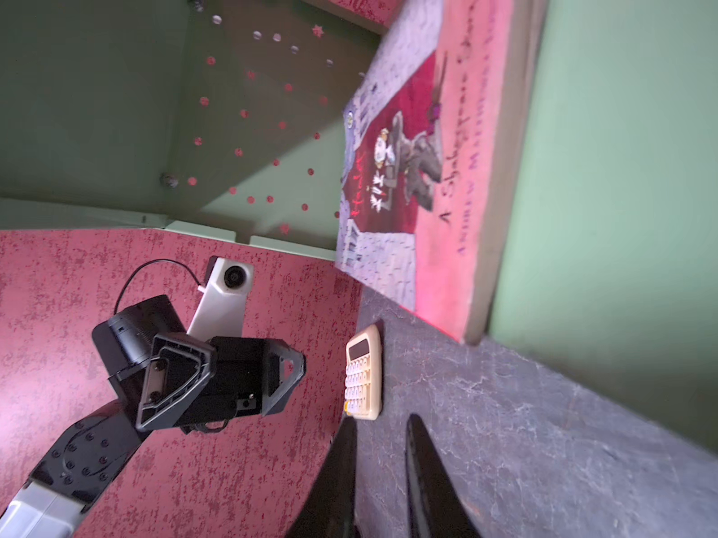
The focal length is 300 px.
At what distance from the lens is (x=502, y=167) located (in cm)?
8.0

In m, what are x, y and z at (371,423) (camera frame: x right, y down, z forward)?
(0.021, 0.224, 0.473)

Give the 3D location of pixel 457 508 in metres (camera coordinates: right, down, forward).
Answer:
(0.020, 0.046, 0.061)

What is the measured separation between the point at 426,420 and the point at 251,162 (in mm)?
299

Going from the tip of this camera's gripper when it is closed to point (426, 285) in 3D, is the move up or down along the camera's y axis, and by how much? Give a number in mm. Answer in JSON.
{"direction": "up", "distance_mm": 44}

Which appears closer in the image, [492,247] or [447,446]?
[492,247]

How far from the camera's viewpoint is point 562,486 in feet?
0.587

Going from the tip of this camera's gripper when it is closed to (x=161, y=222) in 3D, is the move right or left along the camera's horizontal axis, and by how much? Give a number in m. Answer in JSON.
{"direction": "left", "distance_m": 0.150}

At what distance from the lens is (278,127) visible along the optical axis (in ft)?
0.858

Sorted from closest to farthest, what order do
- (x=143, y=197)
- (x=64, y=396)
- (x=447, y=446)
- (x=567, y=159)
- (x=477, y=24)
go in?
(x=567, y=159), (x=477, y=24), (x=143, y=197), (x=447, y=446), (x=64, y=396)

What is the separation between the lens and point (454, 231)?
9.3 cm

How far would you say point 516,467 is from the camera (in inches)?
8.34

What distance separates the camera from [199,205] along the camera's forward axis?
0.253m

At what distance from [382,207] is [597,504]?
0.192 meters

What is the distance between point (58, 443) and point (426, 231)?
1.224ft

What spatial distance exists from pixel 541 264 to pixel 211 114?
0.266 metres

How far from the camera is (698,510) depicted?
0.401 feet

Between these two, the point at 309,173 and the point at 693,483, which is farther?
the point at 309,173

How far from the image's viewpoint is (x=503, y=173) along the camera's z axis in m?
0.080

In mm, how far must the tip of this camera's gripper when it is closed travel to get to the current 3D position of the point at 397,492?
341

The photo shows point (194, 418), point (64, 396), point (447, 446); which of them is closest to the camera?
point (194, 418)

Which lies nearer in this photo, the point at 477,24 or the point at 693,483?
the point at 477,24

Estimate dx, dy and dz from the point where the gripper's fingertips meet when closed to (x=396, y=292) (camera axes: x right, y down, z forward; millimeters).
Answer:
(10, -40, 35)

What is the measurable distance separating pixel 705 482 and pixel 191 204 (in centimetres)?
33.8

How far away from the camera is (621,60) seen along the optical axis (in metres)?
0.058

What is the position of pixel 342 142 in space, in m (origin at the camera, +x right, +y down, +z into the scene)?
(-0.014, -0.108, 0.275)

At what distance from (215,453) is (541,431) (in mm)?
629
